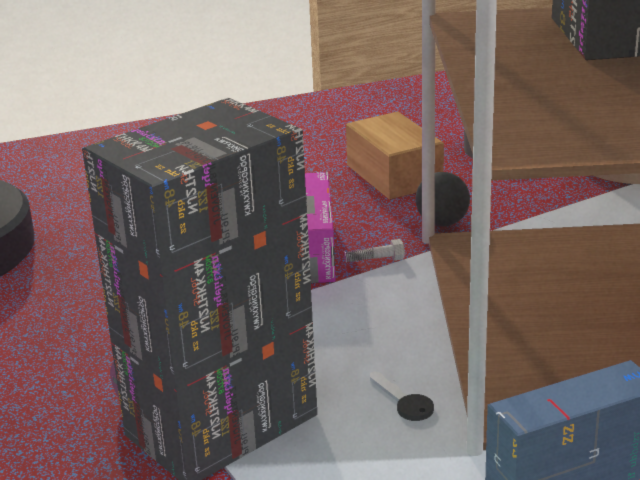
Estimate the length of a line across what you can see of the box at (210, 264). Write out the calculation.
Actual size: about 18.9 cm
Endpoints: (188, 111), (239, 458)
Apparent size = sqrt((239 - 188)^2 + (458 - 111)^2) = 351 px
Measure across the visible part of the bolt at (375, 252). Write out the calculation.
Actual size: about 4.2 cm
Endpoints: (344, 257), (403, 248)
Apparent size = sqrt((403 - 344)^2 + (257 - 248)^2) = 60 px
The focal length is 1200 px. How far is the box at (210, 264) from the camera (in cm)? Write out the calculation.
Distance from the camera = focal length * actual size / apparent size = 1200 * 18.9 / 351 = 64.6 cm
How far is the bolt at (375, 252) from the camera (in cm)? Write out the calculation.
Distance from the camera = focal length * actual size / apparent size = 1200 * 4.2 / 60 = 84.0 cm
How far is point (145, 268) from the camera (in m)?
0.582
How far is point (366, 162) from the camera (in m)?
0.943
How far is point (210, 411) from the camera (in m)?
0.625
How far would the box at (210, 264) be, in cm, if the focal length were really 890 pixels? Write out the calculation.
Distance from the camera = focal length * actual size / apparent size = 890 * 18.9 / 351 = 47.9 cm
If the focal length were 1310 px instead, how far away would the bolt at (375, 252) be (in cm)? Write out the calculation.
Distance from the camera = focal length * actual size / apparent size = 1310 * 4.2 / 60 = 91.7 cm
